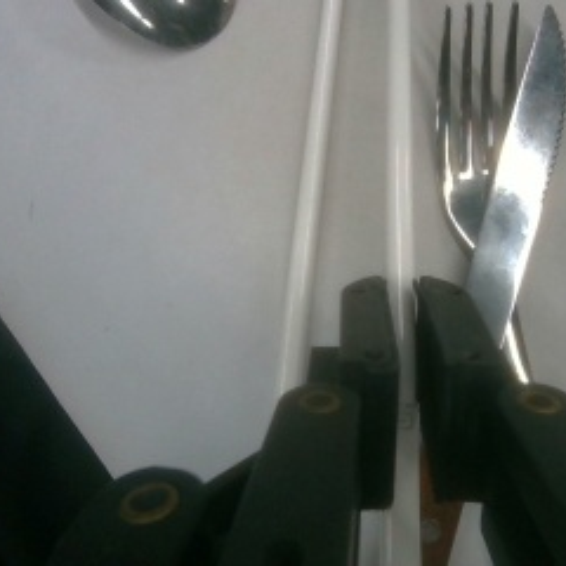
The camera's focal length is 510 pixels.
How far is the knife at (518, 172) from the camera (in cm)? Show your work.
Real span ≈ 1.4 cm
Endpoints: (498, 167), (548, 181)
Span in the image = √((548 − 498)² + (181 − 167)²) = 52 px
Depth = focal length × real span / span in the image = 510 × 1.4 / 52 = 13.7 cm
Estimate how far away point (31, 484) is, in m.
0.14
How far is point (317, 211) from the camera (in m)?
0.14
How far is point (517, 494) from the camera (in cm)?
6.2
